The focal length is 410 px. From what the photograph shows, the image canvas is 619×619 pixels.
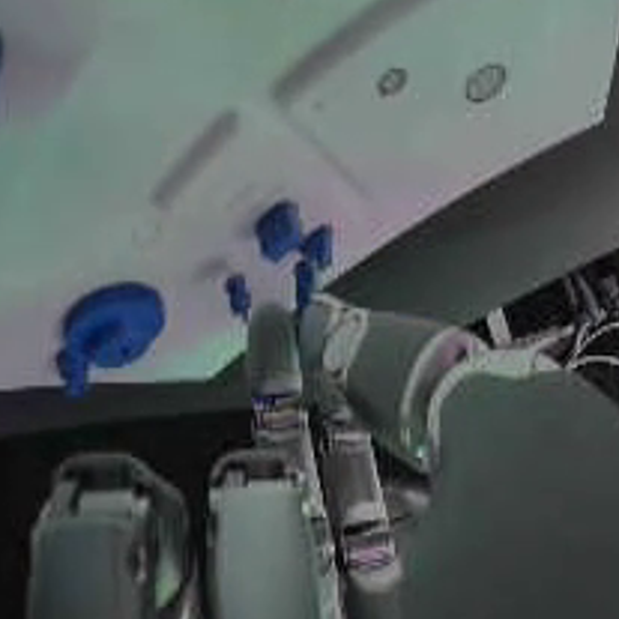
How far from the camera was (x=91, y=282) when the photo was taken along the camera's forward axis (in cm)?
20.9

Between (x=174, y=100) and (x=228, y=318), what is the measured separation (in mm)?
180

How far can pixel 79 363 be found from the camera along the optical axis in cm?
23.8

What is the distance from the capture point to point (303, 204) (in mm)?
226

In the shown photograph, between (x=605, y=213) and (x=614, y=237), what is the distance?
0.14 metres

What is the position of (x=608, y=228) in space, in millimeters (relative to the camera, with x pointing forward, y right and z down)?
(443, 380, -111)

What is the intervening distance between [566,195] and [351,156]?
0.24 m

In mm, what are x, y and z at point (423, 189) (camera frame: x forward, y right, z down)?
(254, 69, -63)

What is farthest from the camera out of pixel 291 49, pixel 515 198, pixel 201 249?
pixel 515 198

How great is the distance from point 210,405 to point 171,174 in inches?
14.47

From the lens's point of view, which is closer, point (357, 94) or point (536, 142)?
point (357, 94)

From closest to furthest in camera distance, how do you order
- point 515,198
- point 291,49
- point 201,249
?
1. point 291,49
2. point 201,249
3. point 515,198

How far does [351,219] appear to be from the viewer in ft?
0.84

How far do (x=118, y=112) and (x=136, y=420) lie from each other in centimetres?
38.3

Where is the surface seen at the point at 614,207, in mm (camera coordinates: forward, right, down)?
(381, 336, -118)

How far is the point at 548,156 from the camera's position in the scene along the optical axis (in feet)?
0.86

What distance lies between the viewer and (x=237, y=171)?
190 mm

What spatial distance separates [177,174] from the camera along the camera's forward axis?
178mm

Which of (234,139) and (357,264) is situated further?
(357,264)

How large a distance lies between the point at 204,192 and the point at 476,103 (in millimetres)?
135

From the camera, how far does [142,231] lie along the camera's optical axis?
0.650ft

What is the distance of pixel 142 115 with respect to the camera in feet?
0.48

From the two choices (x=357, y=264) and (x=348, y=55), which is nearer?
(x=348, y=55)
